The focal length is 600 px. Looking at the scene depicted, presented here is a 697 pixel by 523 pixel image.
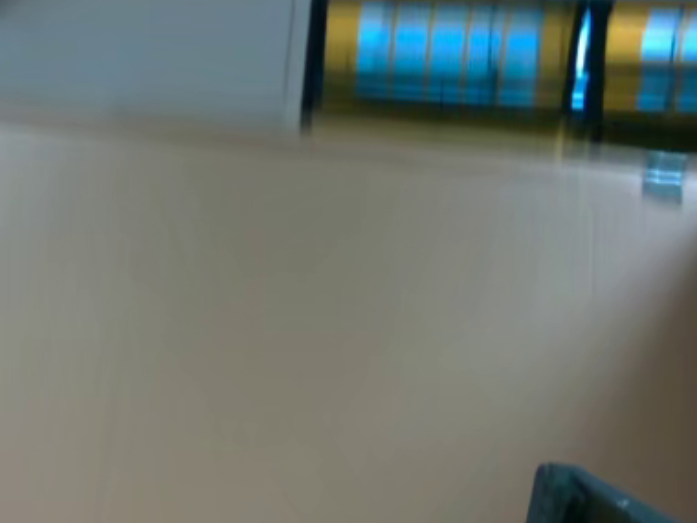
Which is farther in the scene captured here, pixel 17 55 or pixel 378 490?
pixel 17 55

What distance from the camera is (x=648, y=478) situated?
0.665m

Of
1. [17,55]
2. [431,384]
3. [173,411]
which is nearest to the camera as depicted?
[173,411]

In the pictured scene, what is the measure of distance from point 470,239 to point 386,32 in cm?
97.8

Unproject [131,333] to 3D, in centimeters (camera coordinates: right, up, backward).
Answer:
(-23.1, -7.6, -60.6)

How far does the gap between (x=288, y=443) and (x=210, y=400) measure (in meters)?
0.094

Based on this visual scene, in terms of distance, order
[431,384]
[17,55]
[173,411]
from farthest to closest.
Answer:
1. [17,55]
2. [431,384]
3. [173,411]

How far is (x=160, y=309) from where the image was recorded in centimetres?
61.5

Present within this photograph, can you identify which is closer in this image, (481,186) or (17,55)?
(481,186)

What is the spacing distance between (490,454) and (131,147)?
507 millimetres

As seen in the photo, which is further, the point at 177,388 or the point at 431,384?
the point at 431,384

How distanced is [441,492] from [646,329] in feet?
0.933

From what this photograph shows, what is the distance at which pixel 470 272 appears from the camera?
26.55 inches

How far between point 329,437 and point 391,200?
0.264 meters

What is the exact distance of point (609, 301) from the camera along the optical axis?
69.2cm

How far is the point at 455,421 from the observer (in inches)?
25.61

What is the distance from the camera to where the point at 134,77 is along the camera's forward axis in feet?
4.663

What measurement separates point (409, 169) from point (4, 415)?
50.9 cm

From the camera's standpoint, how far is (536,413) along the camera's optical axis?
2.175 feet

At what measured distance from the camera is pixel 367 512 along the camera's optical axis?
24.44 inches

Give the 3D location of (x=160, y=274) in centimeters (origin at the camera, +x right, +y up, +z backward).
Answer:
(-20.3, -1.4, -61.9)

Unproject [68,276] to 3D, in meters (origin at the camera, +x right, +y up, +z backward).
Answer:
(-0.300, -0.015, -0.603)

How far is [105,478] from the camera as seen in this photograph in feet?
1.897
